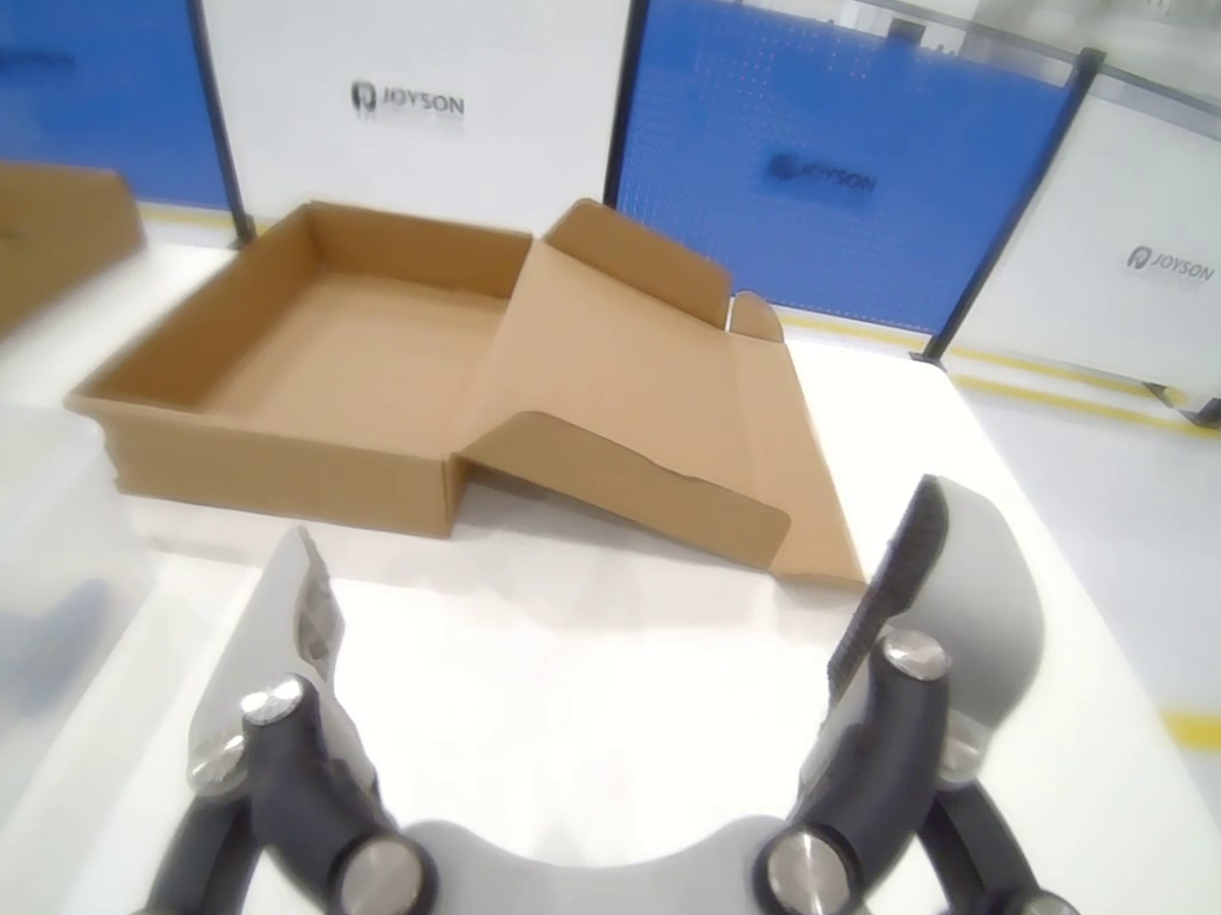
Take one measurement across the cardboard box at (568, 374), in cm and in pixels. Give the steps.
True size ~ 48.8 cm
Edges: (161, 326), (803, 403)
Size in pixels = sqrt((803 - 161)**2 + (403 - 326)**2) = 647 px
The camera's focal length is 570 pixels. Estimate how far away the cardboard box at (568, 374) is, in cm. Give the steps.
Depth = focal length * true size / size in pixels = 570 * 48.8 / 647 = 43.0 cm
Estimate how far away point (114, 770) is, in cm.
23.4
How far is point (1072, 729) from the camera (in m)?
0.312
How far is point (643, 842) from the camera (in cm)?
24.5
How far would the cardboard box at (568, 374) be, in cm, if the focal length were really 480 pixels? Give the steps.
Depth = focal length * true size / size in pixels = 480 * 48.8 / 647 = 36.2 cm
